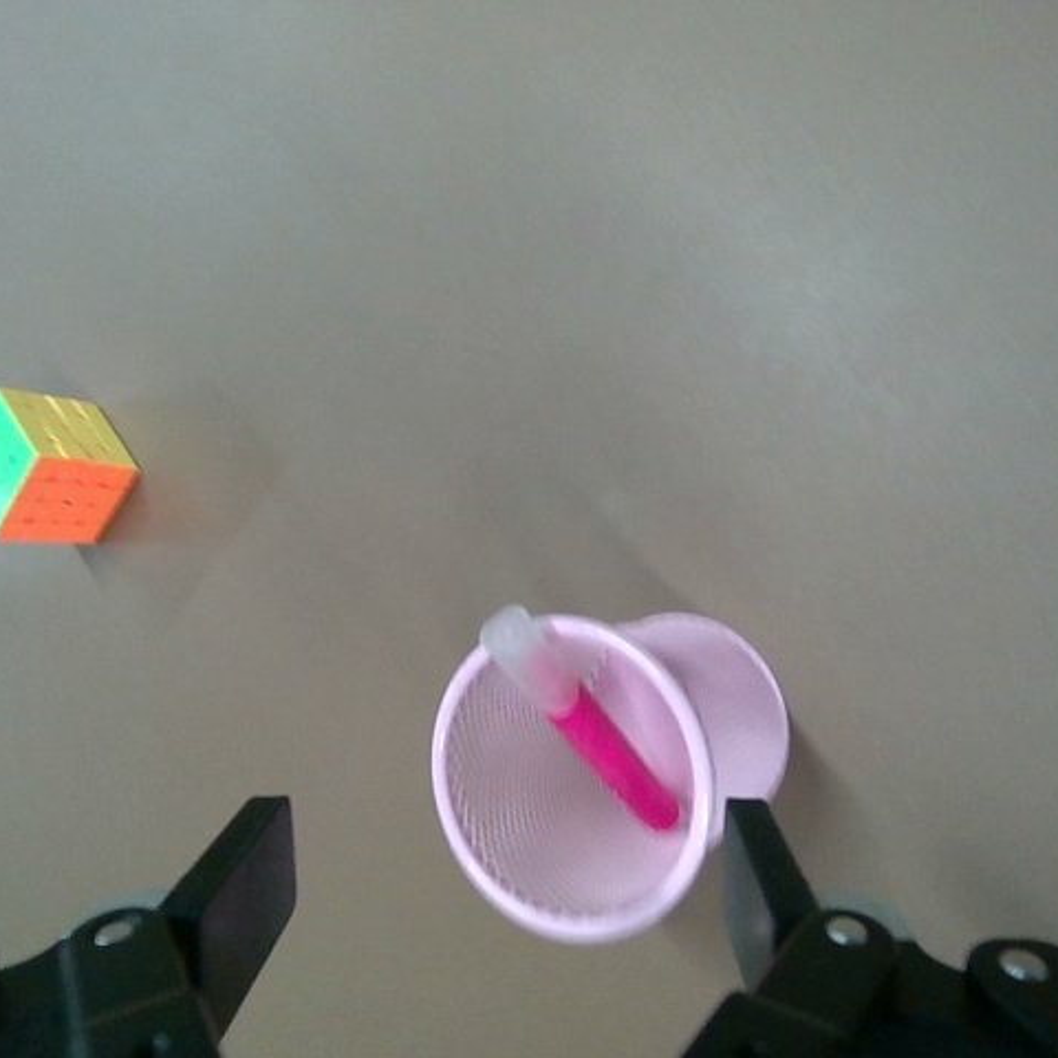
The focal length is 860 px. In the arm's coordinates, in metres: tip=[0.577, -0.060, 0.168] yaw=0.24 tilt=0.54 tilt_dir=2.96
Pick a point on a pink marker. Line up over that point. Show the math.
Pink marker: at (514, 638)
Going straight down, the gripper lands at: (753, 757)
Offset right in the image ≈ -0.036 m
Offset up in the image ≈ 0.044 m
Image right, in the arm's axes = (cos(yaw), sin(yaw)) = (cos(0.24), sin(0.24)) = (0.971, 0.238)
Image up, in the arm's axes = (-sin(yaw), cos(yaw)) = (-0.238, 0.971)
Move = offset right × image right + offset up × image up = -0.036 × (0.971, 0.238) + 0.044 × (-0.238, 0.971) = (-0.045, 0.034) m
New position = tip + move = (0.577, -0.060) + (-0.045, 0.034) = (0.532, -0.026) m
Distance to move = √((-0.045)² + 0.034²) = 0.056 m
Lined up before moving (within 0.02 m)? 0.056 ≥ 0.02, so no
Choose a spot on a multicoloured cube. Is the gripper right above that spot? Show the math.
Multicoloured cube: at (42, 468)
Going straight down, the gripper lands at: (753, 757)
Offset right in the image ≈ -0.350 m
Offset up in the image ≈ 0.136 m
Image right, in the arm's axes = (cos(yaw), sin(yaw)) = (cos(0.24), sin(0.24)) = (0.971, 0.238)
Image up, in the arm's axes = (-sin(yaw), cos(yaw)) = (-0.238, 0.971)
Move = offset right × image right + offset up × image up = -0.350 × (0.971, 0.238) + 0.136 × (-0.238, 0.971) = (-0.372, 0.049) m
New position = tip + move = (0.577, -0.060) + (-0.372, 0.049) = (0.205, -0.011) m
Distance to move = √((-0.372)² + 0.049²) = 0.375 m
Lined up (within 0.02 m)? 0.375 ≥ 0.02, so no
